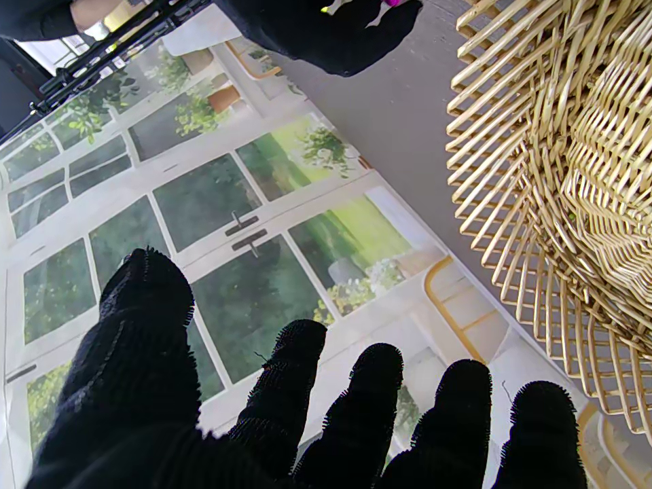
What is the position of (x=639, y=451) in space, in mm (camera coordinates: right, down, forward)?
(373, 247, 434)

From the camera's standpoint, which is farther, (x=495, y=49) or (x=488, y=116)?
(x=488, y=116)

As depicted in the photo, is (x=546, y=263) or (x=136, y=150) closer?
(x=546, y=263)

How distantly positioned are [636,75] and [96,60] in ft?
5.65

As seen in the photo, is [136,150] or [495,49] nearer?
[495,49]

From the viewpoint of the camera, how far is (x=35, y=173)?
3.143 feet

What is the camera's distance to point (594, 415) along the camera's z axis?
1.549ft

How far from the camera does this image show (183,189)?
2.707ft

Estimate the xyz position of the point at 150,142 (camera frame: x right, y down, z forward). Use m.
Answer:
(-0.443, -0.256, 0.934)

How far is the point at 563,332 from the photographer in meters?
0.28

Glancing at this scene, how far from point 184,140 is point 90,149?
0.27 meters

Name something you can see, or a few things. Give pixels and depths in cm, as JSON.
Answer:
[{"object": "basket", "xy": [625, 204], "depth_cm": 21.5}]

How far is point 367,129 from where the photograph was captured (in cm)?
65.4

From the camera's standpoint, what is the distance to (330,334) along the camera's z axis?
1.950ft

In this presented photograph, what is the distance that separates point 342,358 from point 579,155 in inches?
17.04

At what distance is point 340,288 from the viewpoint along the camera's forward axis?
636 mm

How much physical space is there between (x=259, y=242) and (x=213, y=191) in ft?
0.61

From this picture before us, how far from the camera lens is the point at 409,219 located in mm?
693
